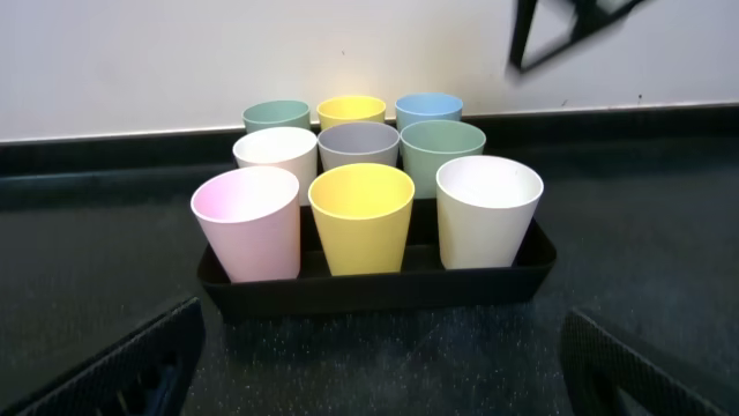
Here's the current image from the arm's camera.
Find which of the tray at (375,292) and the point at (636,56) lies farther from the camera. That's the point at (636,56).
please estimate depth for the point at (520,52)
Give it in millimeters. Roughly 231 millimeters from the viewpoint.
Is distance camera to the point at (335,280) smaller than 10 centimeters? no
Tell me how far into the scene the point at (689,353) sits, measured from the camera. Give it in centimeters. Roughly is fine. Maybe 25 centimeters.
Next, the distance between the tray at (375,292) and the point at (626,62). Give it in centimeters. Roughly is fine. About 45 centimeters apart.
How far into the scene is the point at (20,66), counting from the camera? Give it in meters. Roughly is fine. 0.45 meters or so.
